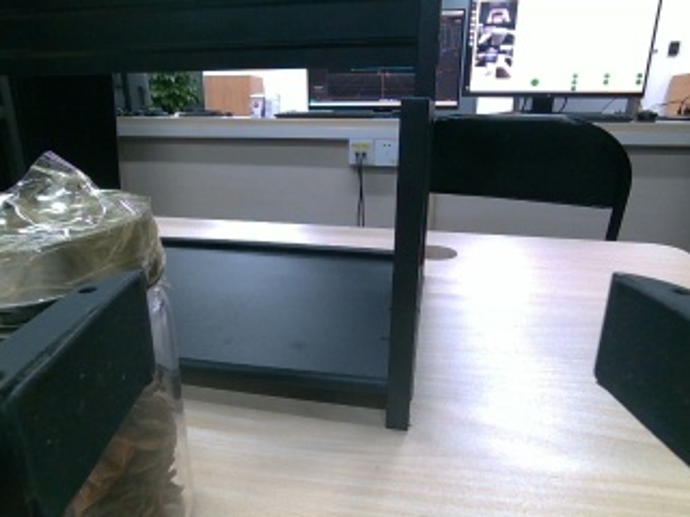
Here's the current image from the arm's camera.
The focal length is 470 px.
1. How far does the camera sit from the foil-topped jar at pixel x=35, y=257? A rough figure will do. Tell me briefly.
About 0.12m from the camera.
2. Looking at this photo, what's the depth of the surface at x=205, y=117? A rough figure will do. Tell me briefly.
About 1.74m.
